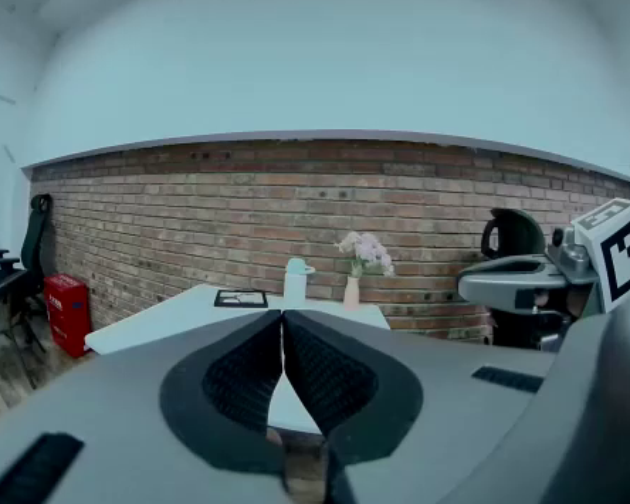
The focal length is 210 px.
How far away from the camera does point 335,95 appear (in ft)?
2.183

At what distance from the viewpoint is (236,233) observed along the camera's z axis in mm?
901

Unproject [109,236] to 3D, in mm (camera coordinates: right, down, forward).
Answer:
(-1222, -36, 948)

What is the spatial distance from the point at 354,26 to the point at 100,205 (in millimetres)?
1731

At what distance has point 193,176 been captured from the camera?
87.1 cm

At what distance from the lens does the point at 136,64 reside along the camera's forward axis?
2.095 feet

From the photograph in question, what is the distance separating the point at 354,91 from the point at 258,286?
34.87 inches

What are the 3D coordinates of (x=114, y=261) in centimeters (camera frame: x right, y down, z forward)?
(-118.4, 11.9, 96.8)

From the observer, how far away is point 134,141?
2.357 ft

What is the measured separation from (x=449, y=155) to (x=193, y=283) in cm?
130.4

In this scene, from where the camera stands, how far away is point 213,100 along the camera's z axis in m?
0.678

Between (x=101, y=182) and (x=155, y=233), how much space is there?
609 mm

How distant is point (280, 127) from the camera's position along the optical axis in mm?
693

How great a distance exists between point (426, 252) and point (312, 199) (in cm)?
52.1

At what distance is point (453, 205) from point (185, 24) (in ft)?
5.302

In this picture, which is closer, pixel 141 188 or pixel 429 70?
pixel 429 70

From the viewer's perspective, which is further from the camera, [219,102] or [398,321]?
[398,321]

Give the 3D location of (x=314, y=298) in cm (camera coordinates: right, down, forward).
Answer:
(-0.1, 19.9, 92.5)

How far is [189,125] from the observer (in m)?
0.700

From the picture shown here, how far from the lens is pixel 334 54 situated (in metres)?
0.633

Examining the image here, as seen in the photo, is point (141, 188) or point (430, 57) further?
point (141, 188)
